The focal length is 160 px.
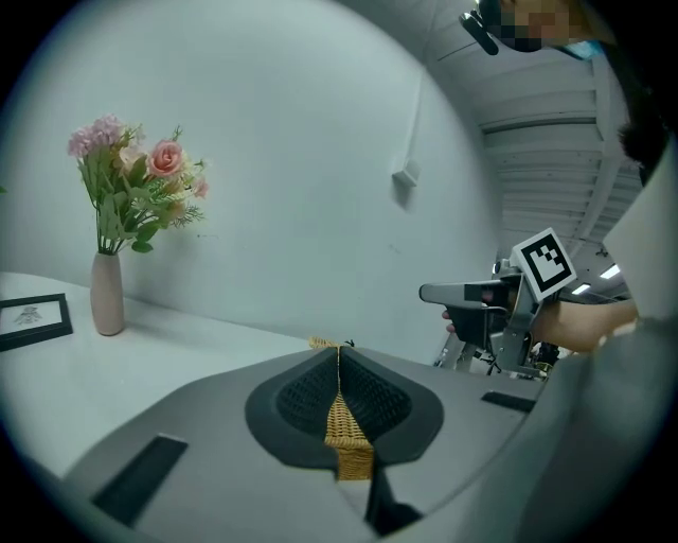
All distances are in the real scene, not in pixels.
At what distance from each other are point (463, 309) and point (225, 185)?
46.8cm

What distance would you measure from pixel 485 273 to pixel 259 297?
194.4cm

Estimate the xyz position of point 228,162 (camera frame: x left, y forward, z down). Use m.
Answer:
(0.235, 0.268, -0.231)

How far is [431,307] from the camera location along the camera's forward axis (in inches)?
30.58

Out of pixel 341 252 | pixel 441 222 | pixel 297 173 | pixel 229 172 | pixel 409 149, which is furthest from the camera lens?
pixel 441 222

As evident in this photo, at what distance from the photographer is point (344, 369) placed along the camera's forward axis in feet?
0.316

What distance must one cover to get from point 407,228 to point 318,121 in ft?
1.481

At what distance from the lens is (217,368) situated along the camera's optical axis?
203mm

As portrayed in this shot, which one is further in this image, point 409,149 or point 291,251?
point 409,149

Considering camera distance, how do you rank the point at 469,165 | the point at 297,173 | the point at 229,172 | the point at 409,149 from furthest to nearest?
the point at 469,165 > the point at 409,149 > the point at 297,173 > the point at 229,172

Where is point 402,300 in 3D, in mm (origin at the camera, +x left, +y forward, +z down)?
(-266, 626, 126)

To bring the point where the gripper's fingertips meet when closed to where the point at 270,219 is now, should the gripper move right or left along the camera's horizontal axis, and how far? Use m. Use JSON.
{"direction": "left", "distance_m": 0.159}

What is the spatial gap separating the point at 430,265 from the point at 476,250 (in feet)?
2.372

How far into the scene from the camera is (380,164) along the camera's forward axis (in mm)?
448

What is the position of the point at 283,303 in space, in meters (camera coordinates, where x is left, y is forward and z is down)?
(0.138, 0.393, 0.087)

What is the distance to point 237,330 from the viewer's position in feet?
1.064

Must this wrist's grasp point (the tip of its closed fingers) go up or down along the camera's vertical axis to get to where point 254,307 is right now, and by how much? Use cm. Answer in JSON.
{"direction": "down", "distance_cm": 3.7}

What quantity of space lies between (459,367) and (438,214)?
4.659 ft

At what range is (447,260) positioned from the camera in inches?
30.27

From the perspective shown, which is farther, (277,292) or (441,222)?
(441,222)

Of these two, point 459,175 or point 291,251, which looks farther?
point 459,175

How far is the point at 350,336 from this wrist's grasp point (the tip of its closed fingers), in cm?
45.3

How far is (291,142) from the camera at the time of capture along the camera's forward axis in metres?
0.319

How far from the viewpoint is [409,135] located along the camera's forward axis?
1.575ft

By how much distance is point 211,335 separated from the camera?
0.265 m

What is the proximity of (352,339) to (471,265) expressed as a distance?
1.109 m

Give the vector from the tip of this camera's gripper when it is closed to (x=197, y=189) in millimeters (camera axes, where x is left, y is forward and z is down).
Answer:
(249, 97, -193)
